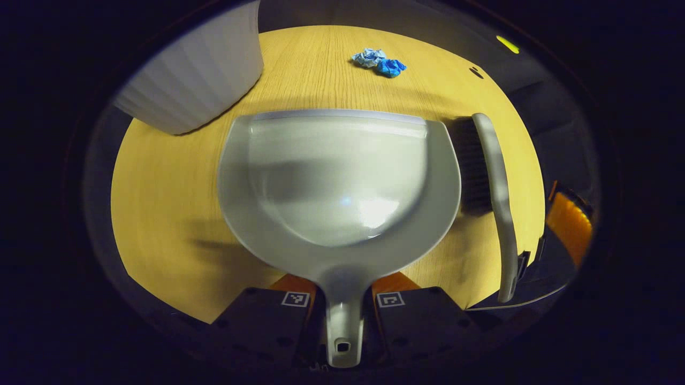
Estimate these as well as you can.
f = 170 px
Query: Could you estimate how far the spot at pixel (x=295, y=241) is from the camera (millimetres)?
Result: 134
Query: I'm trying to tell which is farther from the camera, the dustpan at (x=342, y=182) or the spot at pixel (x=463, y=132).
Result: spot at pixel (x=463, y=132)
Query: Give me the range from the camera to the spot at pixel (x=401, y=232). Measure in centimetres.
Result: 13.7
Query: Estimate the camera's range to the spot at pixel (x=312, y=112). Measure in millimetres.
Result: 142
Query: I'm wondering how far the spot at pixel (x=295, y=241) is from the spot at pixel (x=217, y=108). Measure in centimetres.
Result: 18.3
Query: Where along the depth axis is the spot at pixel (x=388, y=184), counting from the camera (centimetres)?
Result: 15.0
